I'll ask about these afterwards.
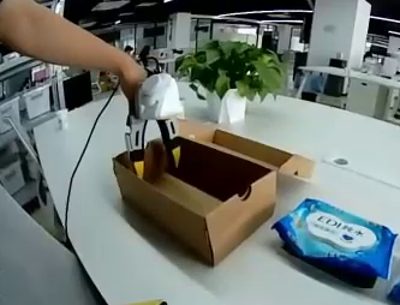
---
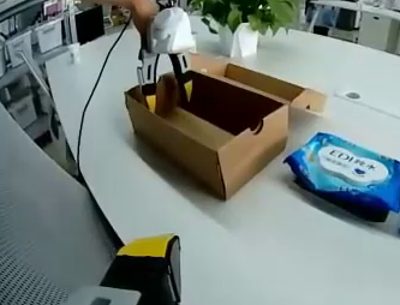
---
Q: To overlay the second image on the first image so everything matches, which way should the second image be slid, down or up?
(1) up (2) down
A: 2
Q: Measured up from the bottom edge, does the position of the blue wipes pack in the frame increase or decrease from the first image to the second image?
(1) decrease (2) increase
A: 2
